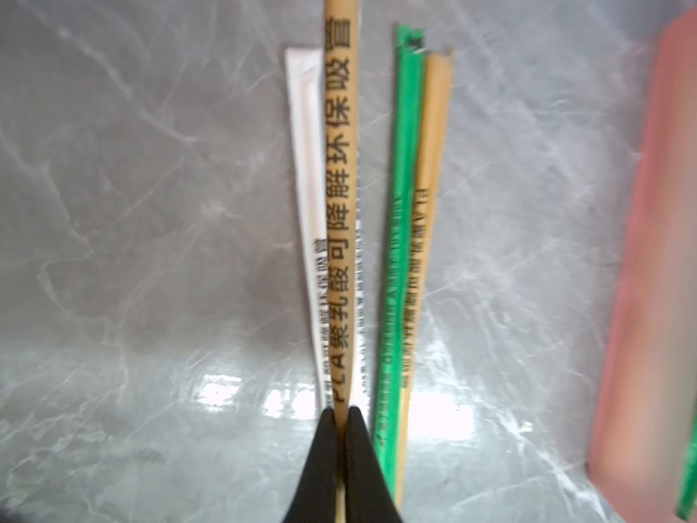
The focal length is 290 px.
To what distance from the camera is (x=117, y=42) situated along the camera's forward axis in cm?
11.7

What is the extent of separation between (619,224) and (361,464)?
184mm

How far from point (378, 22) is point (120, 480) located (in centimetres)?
22.5

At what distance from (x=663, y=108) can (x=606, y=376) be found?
137 mm

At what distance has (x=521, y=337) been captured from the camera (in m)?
0.16

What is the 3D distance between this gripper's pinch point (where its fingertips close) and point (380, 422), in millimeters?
53

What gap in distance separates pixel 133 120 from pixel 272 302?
0.09 meters

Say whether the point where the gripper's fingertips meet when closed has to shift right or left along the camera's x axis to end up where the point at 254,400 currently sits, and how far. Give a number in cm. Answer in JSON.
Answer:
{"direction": "left", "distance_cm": 4.3}

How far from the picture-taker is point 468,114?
5.66 inches

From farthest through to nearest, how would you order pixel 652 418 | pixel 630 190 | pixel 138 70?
1. pixel 630 190
2. pixel 652 418
3. pixel 138 70

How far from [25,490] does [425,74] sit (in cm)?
24.5

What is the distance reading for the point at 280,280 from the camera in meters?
0.13

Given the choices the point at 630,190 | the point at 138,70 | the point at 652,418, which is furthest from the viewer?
the point at 630,190

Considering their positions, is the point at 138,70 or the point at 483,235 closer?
the point at 138,70

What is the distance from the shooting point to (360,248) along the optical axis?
135 mm

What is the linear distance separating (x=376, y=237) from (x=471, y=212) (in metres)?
0.05

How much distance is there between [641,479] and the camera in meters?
0.14

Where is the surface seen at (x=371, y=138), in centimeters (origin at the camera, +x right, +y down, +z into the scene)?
(1.1, -5.4, 13.7)

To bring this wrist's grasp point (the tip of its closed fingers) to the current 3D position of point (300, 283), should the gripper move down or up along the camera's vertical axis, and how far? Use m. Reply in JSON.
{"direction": "up", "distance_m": 0.040}

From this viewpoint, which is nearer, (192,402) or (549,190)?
(192,402)

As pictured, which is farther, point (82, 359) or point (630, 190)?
point (630, 190)

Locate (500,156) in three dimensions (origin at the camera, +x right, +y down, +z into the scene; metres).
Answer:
(0.077, -0.050, 0.148)

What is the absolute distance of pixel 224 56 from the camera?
0.12m

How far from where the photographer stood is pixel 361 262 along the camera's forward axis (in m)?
0.14

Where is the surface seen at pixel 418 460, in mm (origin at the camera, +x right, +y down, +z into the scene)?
(36, 97, 154)

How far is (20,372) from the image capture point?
120 mm

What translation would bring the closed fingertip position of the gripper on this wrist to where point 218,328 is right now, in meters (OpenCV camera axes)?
(-0.058, -0.021, 0.036)
